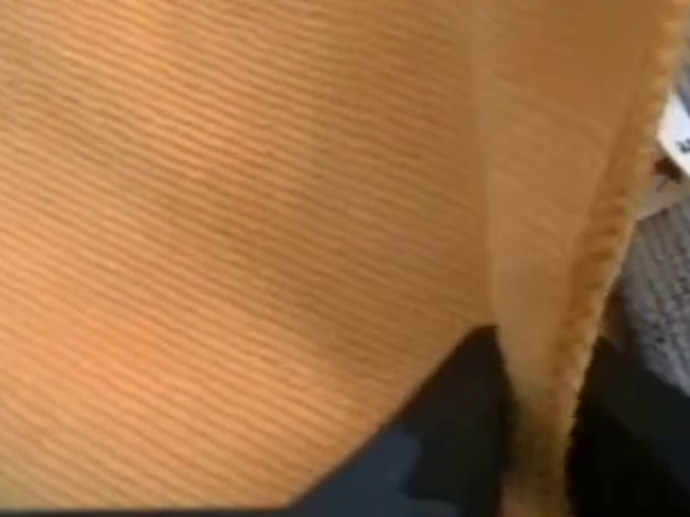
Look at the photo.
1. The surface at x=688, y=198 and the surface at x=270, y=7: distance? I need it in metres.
0.078
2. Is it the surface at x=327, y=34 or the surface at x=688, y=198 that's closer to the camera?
surface at x=688, y=198
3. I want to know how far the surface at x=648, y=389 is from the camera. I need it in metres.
0.077
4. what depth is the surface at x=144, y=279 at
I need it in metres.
0.134
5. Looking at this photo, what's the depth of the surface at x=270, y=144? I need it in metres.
0.127
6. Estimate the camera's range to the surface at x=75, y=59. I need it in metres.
0.143
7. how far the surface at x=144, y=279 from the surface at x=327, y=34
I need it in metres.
0.053
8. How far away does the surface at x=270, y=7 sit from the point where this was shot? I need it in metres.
0.130
